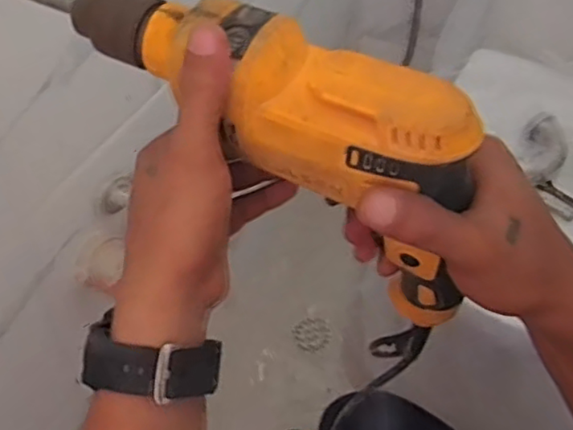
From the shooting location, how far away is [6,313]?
2.034ft

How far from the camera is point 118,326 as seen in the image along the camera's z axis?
29.8cm

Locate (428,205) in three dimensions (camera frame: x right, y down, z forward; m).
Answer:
(0.064, -0.005, 0.294)

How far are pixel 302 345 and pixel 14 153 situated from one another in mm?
674

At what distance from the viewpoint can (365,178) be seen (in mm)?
297

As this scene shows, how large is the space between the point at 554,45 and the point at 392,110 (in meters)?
0.728

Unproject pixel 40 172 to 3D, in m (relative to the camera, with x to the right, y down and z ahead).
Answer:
(-0.232, -0.041, 0.570)

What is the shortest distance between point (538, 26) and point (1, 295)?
0.775m

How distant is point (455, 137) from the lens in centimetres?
27.4

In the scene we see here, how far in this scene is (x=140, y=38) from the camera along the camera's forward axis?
32.3 cm

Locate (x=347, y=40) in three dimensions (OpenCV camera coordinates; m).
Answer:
(0.112, -0.333, 1.180)

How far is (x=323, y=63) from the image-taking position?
292 millimetres

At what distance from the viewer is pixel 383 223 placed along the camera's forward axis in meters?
0.291

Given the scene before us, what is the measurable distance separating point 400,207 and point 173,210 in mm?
104

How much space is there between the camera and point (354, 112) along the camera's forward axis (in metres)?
0.282

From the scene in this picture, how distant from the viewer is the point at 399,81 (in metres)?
0.285

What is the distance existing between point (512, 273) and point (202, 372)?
159 millimetres
